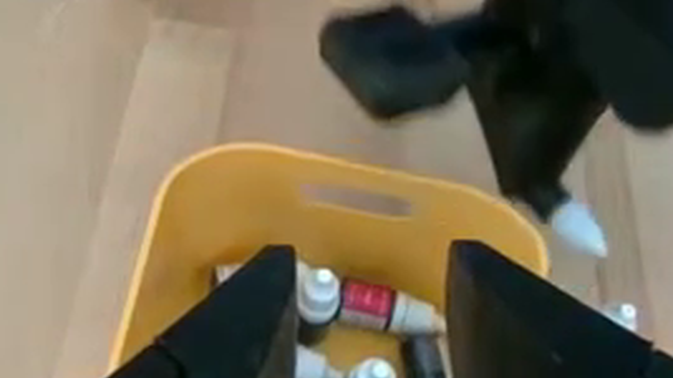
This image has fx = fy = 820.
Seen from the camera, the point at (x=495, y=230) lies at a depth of 0.322 meters.
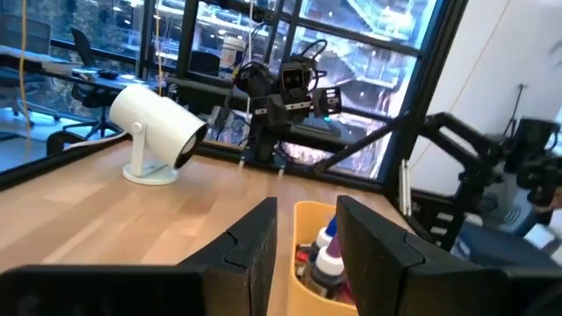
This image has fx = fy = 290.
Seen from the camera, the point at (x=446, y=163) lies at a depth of 3.383 meters.
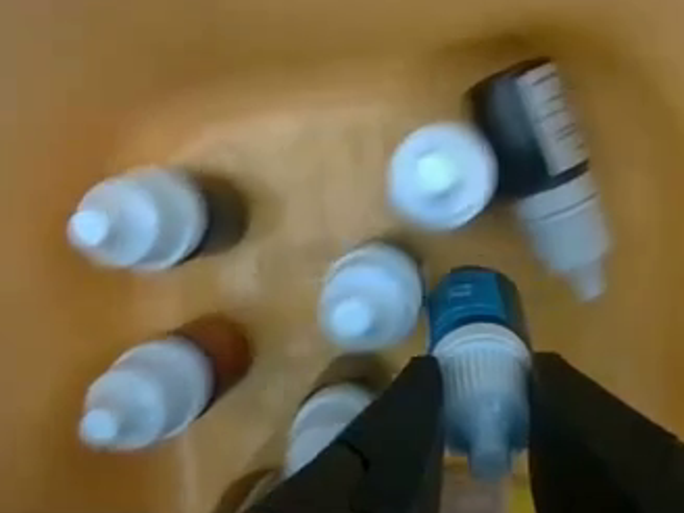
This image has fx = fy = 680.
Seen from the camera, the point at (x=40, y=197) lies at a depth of 0.127 meters.
